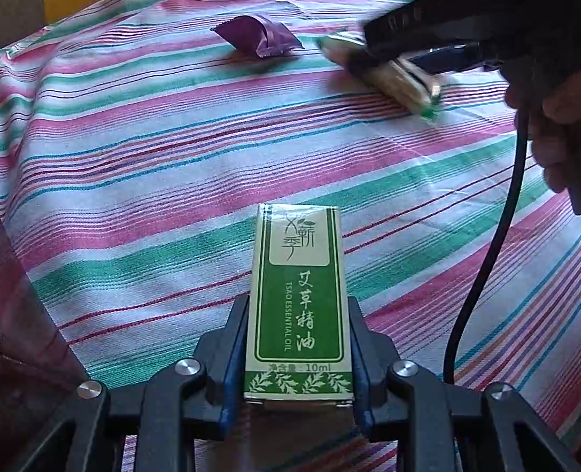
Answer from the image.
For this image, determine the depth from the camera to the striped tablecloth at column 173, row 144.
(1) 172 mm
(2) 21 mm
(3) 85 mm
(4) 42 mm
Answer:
1
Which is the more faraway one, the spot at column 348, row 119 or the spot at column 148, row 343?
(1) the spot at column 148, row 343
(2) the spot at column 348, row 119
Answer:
2
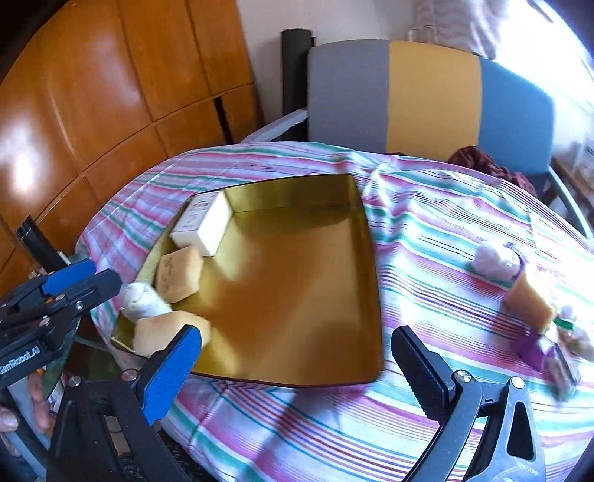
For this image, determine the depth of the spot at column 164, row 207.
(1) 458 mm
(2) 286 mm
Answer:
1
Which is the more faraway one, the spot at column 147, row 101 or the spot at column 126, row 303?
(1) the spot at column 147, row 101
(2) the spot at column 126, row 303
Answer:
1
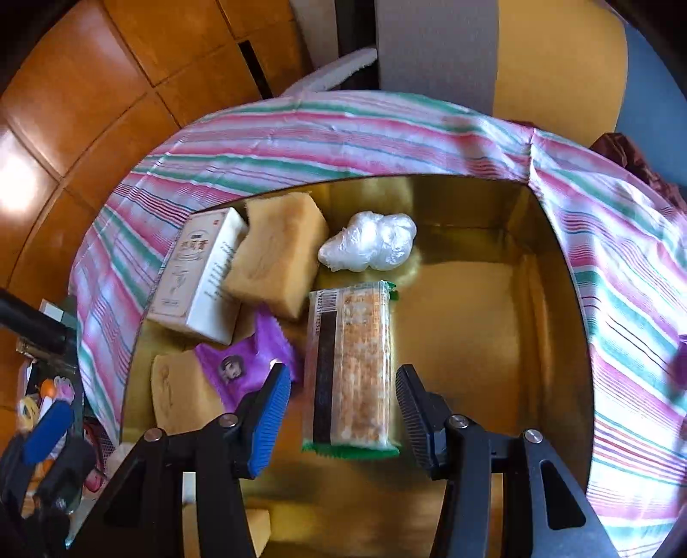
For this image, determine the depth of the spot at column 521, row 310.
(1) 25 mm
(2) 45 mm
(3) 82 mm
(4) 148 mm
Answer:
4
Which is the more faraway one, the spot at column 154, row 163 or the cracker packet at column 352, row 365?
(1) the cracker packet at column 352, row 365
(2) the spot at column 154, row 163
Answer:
2
